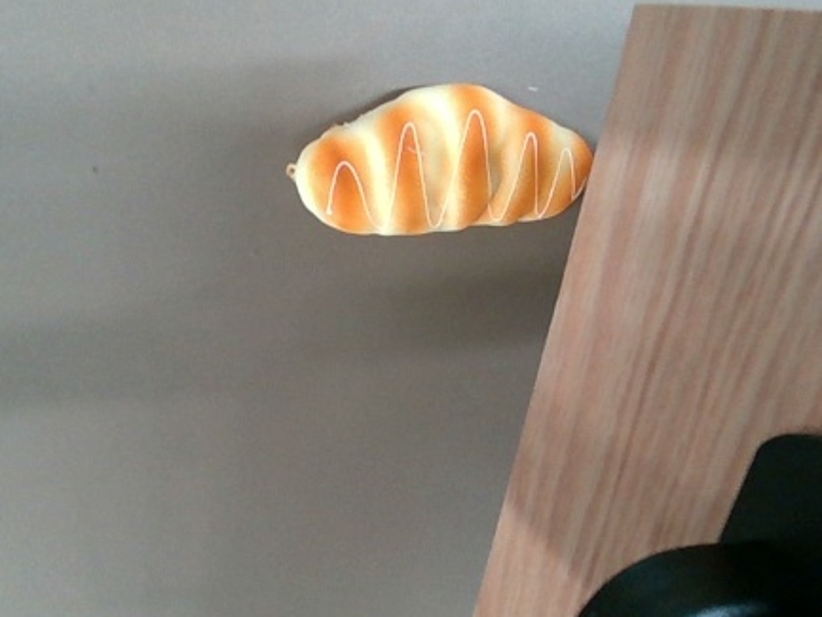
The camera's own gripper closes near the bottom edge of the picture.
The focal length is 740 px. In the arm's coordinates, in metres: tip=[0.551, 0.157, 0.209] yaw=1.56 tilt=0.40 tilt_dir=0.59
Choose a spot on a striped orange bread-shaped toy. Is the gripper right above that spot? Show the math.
Striped orange bread-shaped toy: pixel (445, 158)
Spot straight below the gripper: (266, 279)
Gap right in the picture: about 0.074 m
Gap up in the picture: about 0.058 m
Picture right, in the arm's axes = (cos(yaw), sin(yaw)) = (cos(1.56), sin(1.56)) = (0.011, 1.000)
Picture up, in the arm's axes = (-sin(yaw), cos(yaw)) = (-1.000, 0.011)
Move = gap right * picture right + gap up * picture up = 0.074 * (0.011, 1.000) + 0.058 * (-1.000, 0.011) = (-0.057, 0.075) m
Target = tip + move = (0.551, 0.157) + (-0.057, 0.075) = (0.494, 0.232) m
Length of the move = sqrt((-0.057)^2 + 0.075^2) = 0.094 m
Lined up (within 0.02 m)? 0.094 >= 0.02, so no
